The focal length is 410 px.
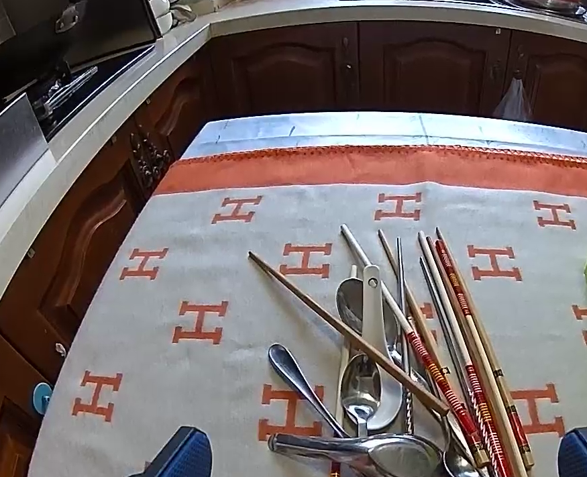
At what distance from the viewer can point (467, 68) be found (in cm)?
90.1

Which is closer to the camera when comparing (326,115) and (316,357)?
(316,357)

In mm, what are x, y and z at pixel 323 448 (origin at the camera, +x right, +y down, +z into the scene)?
(15, 131, 235)

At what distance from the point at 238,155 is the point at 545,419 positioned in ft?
1.529

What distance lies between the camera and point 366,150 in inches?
20.24

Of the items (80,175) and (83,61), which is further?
(83,61)

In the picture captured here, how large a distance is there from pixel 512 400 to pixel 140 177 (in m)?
0.638

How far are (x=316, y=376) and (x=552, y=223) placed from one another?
297mm

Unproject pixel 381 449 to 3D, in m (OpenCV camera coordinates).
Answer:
(0.050, 0.125, 0.219)

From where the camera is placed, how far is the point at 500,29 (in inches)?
32.00

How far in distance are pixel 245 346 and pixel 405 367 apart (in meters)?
0.129

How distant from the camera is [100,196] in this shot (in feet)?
1.848

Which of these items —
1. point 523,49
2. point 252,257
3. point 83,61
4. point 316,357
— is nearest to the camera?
point 316,357

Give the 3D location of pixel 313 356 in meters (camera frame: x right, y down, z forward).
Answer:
(0.014, 0.089, 0.306)

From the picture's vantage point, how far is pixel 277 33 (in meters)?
0.909

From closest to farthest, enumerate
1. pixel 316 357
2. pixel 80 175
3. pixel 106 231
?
1. pixel 316 357
2. pixel 80 175
3. pixel 106 231

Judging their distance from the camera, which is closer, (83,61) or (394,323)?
(394,323)

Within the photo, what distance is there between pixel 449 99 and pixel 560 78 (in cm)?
30.8

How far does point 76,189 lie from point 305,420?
42.9 centimetres

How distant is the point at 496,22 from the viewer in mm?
802

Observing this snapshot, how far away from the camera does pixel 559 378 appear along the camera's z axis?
251 millimetres

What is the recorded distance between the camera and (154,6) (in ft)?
2.735

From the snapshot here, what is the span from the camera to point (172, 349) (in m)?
0.333
